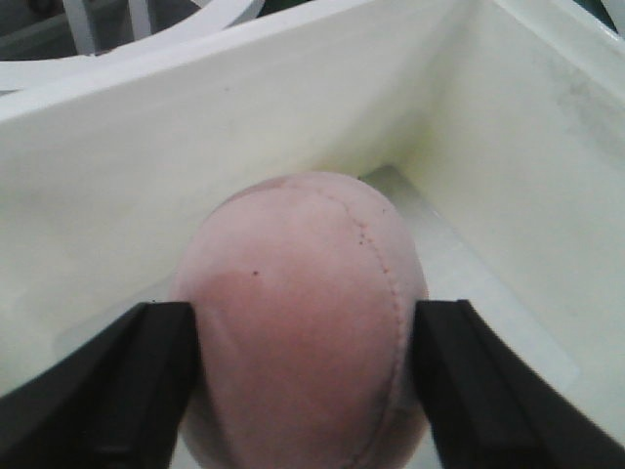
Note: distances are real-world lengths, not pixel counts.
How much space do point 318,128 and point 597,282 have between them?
0.660 ft

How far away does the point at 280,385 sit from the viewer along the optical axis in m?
0.101

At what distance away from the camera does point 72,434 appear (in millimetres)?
72

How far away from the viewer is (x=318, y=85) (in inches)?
10.53

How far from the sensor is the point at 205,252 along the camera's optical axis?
0.387 ft

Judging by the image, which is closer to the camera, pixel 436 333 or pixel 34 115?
pixel 436 333

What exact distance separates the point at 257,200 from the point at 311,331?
3.6cm

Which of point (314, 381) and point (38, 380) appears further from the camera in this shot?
point (314, 381)

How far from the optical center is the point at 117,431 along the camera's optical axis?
0.074 m

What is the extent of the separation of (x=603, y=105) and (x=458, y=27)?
100 mm

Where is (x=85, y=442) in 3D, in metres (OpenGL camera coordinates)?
(-0.032, -0.035, -0.073)

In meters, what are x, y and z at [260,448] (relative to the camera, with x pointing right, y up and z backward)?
(-0.008, -0.050, -0.103)

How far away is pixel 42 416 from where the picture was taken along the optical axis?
6.7 centimetres

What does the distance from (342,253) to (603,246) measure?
0.249 m

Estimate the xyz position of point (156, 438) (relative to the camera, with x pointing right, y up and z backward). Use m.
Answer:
(-0.024, -0.038, -0.082)

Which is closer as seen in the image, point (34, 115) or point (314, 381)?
point (314, 381)

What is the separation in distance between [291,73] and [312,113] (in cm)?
5.3

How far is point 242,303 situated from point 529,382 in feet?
0.190

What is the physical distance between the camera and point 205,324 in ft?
0.362

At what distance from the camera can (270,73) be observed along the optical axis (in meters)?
0.225

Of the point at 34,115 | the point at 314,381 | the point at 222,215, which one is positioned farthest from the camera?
the point at 34,115

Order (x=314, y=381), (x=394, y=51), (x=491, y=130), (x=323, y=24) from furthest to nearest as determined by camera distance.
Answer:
(x=491, y=130), (x=394, y=51), (x=323, y=24), (x=314, y=381)

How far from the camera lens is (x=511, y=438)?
70 mm
